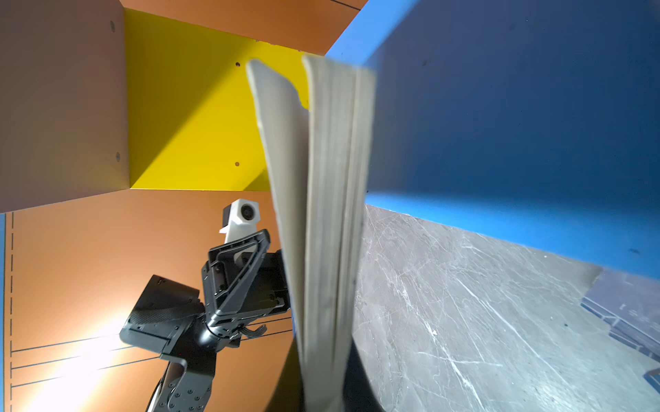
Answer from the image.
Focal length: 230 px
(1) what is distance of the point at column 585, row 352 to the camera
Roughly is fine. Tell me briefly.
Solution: Roughly 19 cm from the viewpoint.
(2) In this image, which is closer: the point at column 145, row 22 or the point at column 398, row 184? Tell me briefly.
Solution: It's the point at column 398, row 184.
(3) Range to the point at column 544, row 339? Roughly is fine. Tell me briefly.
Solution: About 22 cm.
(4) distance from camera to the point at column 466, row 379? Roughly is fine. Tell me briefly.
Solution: Depth: 29 cm.
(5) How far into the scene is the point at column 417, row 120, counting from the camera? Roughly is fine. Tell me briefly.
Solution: Looks like 18 cm.
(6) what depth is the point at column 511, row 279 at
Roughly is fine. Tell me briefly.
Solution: Around 24 cm.
